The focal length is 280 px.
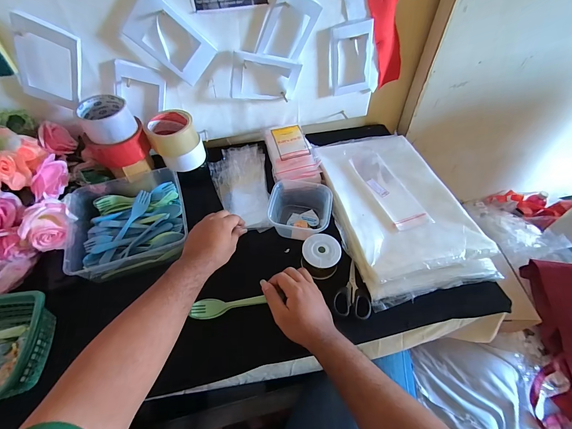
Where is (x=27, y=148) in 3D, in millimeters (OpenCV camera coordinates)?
(-459, -117, 495)

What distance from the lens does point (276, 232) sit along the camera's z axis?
0.562 m

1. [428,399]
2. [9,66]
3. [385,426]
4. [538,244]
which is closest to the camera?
[385,426]

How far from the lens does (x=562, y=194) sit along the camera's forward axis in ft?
4.401

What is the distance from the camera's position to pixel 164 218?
537 mm

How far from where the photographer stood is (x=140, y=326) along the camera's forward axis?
0.329 metres

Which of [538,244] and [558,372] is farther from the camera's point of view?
[538,244]

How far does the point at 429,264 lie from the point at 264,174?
1.272ft

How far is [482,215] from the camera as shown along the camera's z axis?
1.151m

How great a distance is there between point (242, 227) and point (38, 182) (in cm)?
35.9

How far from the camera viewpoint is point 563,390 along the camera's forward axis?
0.816 meters

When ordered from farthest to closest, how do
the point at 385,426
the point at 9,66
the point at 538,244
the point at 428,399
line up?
the point at 538,244 > the point at 428,399 > the point at 9,66 > the point at 385,426

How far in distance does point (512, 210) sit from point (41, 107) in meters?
1.548

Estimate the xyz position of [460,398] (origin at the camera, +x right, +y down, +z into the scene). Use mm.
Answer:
(493, 519, 791)

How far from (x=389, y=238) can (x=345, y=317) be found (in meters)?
0.171

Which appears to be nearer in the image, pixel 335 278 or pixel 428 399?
pixel 335 278

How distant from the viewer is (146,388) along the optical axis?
327 mm

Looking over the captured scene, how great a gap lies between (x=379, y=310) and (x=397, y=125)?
1.862ft

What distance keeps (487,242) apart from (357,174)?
0.273 m

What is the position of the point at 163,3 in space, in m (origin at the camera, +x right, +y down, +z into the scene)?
(-0.207, -0.357, 0.473)

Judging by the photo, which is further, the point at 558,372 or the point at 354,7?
the point at 558,372

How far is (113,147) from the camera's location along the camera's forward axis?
0.528m

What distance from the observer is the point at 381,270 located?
1.544ft
